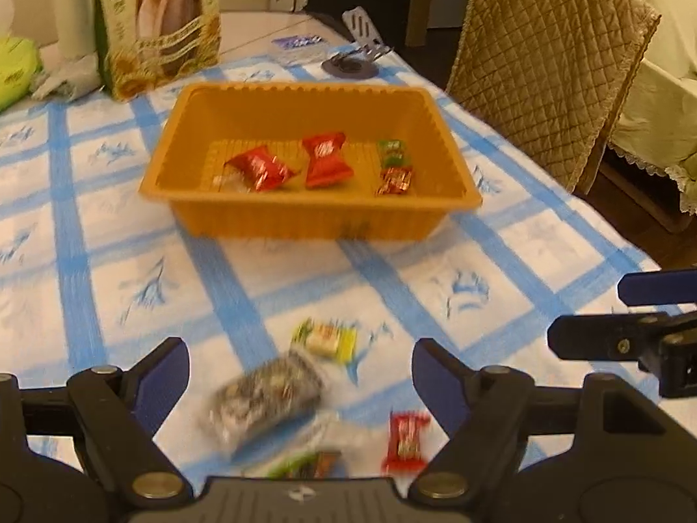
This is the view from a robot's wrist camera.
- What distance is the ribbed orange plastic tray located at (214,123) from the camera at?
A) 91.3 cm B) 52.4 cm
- B
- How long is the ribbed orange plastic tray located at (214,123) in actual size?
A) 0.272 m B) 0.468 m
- A
